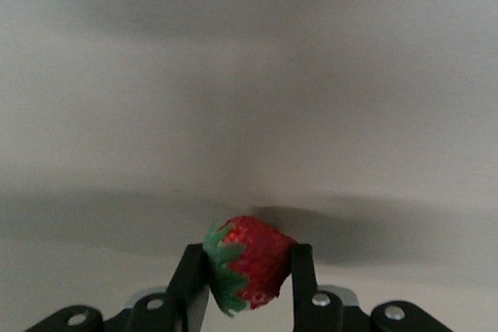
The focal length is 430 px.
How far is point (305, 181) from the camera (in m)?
0.151
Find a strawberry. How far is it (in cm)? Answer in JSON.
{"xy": [246, 251], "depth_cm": 14.1}
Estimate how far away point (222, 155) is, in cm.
15.1
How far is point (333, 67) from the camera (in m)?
0.132
